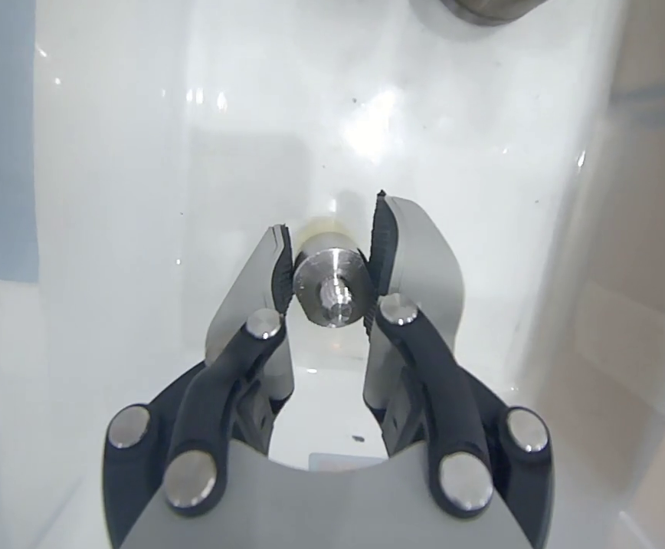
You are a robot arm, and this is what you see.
As seen in the photo, which lies farther from the camera: the spot at (479, 254) or the spot at (127, 31)? The spot at (479, 254).
As seen in the photo, which lies farther from the camera: the spot at (224, 455) or the spot at (235, 220)? The spot at (235, 220).
What is the distance between the camera and the spot at (241, 253)? Round it. 16 cm.
Depth estimate for the spot at (208, 110), please. Round it. 14 cm.
